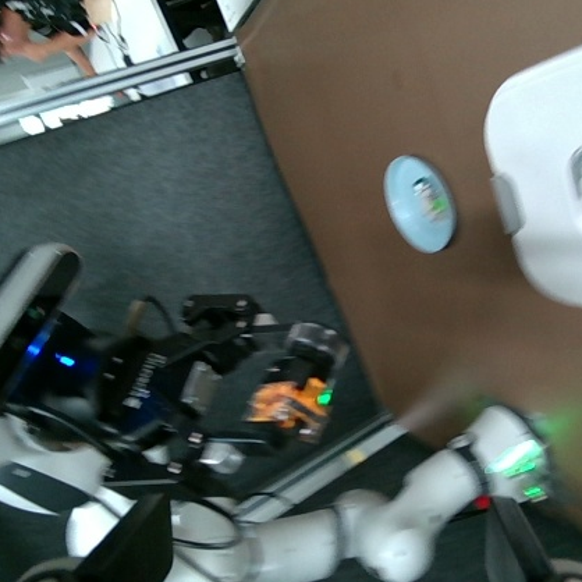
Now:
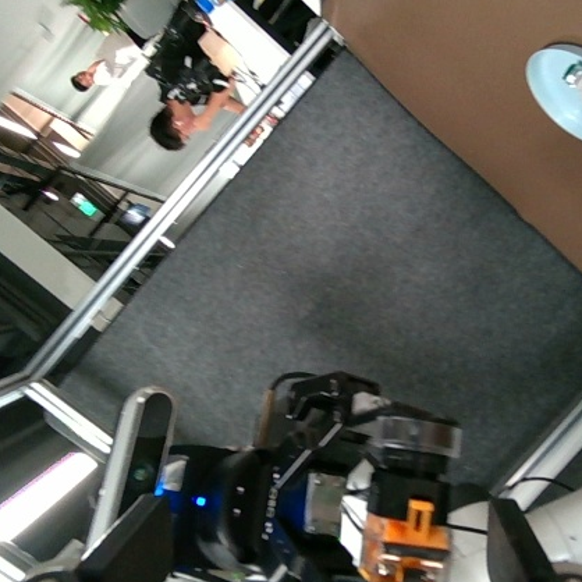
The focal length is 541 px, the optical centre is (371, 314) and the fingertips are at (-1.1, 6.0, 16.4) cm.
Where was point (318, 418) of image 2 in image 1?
[207, 327]
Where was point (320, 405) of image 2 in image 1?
[211, 319]
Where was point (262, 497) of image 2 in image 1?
[132, 373]
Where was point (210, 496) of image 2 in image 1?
[81, 359]
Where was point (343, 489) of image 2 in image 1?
[217, 383]
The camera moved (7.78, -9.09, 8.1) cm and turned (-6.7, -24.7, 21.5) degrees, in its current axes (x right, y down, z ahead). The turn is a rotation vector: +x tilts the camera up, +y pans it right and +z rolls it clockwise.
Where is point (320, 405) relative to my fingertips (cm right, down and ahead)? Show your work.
Match in image 1: (211, 319)
Lens distortion: small
With the camera's turn undone = (211, 319) rotated by (6.7, 24.7, -21.5) degrees = (445, 270)
Parallax in y = 270 − 405 = -135 px
Pixels from centre = 270 − 314 = -44 px
Depth = (focal length × move down − pixels from centre × move ahead) / parallax = (541 × (-9.09) − (-44) × 8.1) / (-135) = (-4917.69 − (-356.4)) / (-135) = -4561.29 / (-135) = 33.8 cm
Right of the camera = (x − centre x) × depth / focal length = (320 − 371) × 33.8 / 541 = -3.2 cm
Down from the camera = (y − centre y) × depth / focal length = (405 − 314) × 33.8 / 541 = 5.7 cm
From the fingertips = (right, down, depth) − fingertips = (-3.2, 5.7, 33.8) − (-1.1, 6.0, 16.4) = (-2.1, -0.3, 17.4) cm
Is that point where the fingertips would close? no
